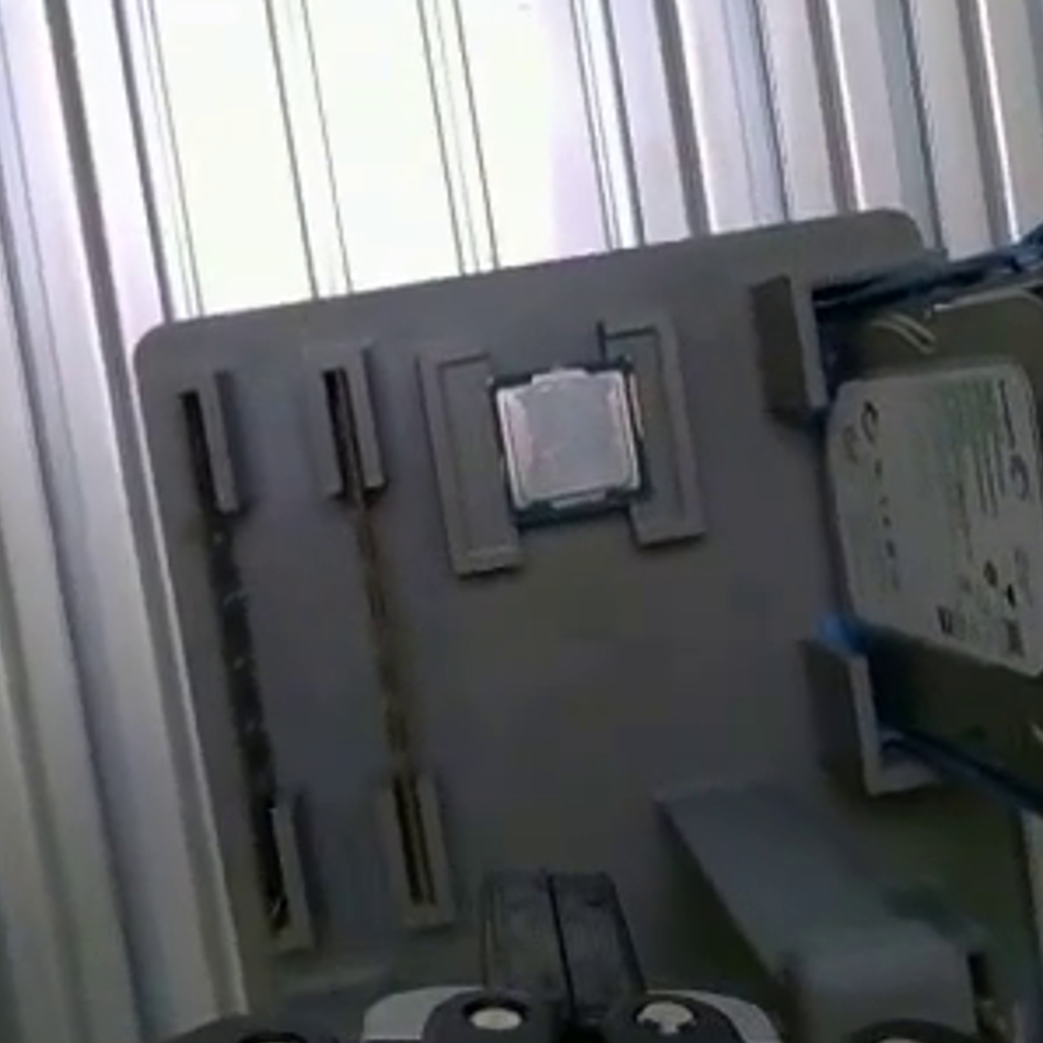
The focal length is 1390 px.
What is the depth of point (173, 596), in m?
0.363
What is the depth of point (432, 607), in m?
0.359
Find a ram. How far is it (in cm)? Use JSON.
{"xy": [383, 631], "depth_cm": 35.9}
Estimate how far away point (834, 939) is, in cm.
23.7
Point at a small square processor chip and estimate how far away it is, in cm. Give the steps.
Pixel: (561, 439)
Edges: (560, 368), (579, 513)
Span in the image = √((579 − 560)² + (513 − 368)²) = 146 px
Actual span ≈ 3.7 cm
Distance from the camera = focal length × actual span ÷ span in the image = 1390 × 3.7 ÷ 146 = 35.2 cm
